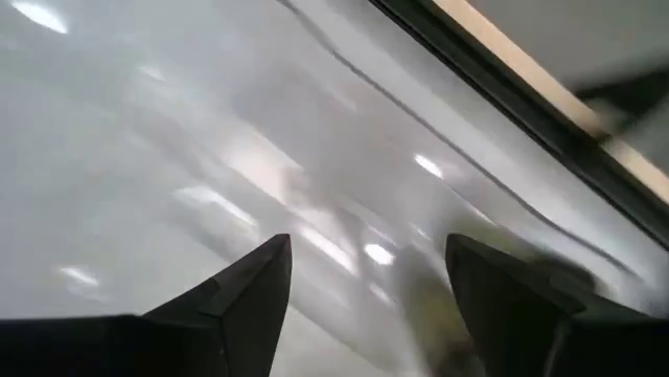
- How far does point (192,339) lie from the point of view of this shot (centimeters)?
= 5
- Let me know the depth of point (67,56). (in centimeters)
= 25
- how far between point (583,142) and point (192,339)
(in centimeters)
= 27
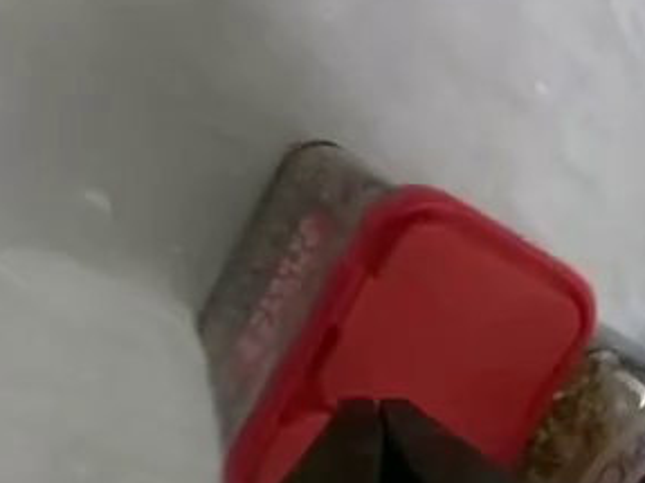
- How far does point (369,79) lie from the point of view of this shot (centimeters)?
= 19
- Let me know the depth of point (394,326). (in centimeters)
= 12
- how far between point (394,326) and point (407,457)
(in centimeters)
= 4
